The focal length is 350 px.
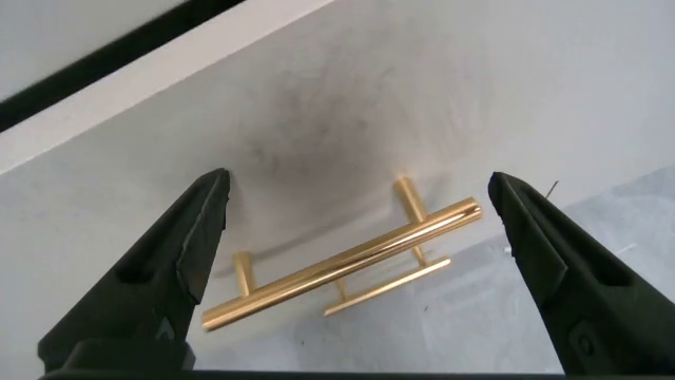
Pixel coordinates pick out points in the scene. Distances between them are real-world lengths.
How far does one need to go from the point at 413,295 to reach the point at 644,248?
0.353m

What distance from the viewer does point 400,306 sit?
1.907 ft

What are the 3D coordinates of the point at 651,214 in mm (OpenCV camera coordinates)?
(487, 39, 527)

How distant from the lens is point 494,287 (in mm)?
553

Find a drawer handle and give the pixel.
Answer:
[338, 264]

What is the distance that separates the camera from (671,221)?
0.518 m

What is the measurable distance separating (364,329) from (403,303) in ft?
0.263

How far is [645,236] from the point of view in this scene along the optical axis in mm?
520

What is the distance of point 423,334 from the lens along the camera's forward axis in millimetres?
559

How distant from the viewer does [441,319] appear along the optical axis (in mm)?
558

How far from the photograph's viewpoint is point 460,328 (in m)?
0.546

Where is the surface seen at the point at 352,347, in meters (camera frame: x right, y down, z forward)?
(0.029, 0.269, 0.583)

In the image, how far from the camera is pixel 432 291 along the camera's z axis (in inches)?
22.65

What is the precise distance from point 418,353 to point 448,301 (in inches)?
3.79

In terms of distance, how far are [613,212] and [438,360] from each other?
363 millimetres
